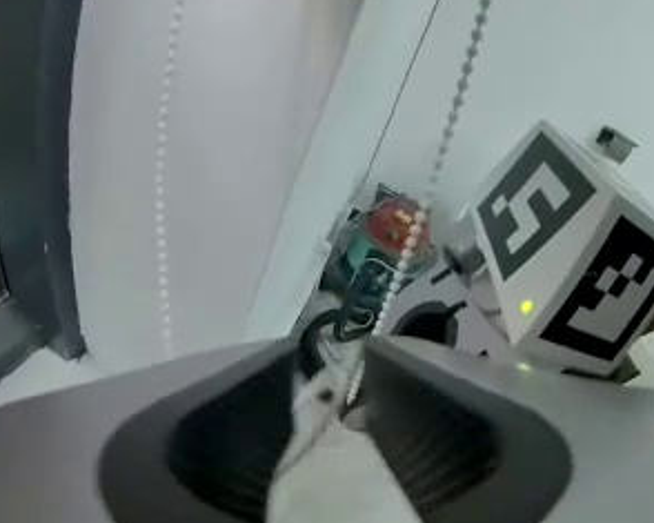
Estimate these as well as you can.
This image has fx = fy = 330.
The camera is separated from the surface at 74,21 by 0.19 m.
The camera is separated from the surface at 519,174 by 0.13 m.
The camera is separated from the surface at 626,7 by 0.98 m.
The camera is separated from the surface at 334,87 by 0.18 m.
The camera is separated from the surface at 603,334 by 0.11 m.
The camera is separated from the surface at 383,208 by 1.37 m.
